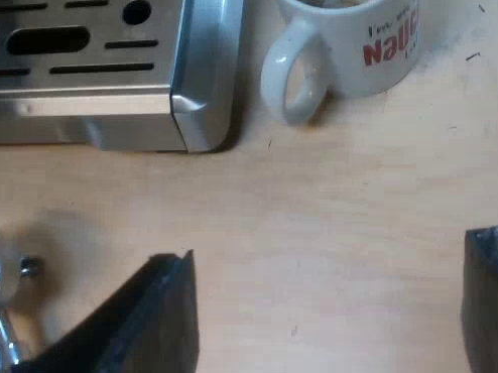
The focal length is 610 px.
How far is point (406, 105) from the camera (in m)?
0.394
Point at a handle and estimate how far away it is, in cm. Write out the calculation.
Location: (299, 32)
Edge pixels: (275, 116), (317, 32)
Span in the image = sqrt((317 - 275)^2 + (116 - 32)^2) = 94 px
Physical span ≈ 5.4 cm
Distance = focal length * physical span / span in the image = 610 * 5.4 / 94 = 35.0 cm
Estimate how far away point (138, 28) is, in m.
0.379
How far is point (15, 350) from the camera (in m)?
0.339
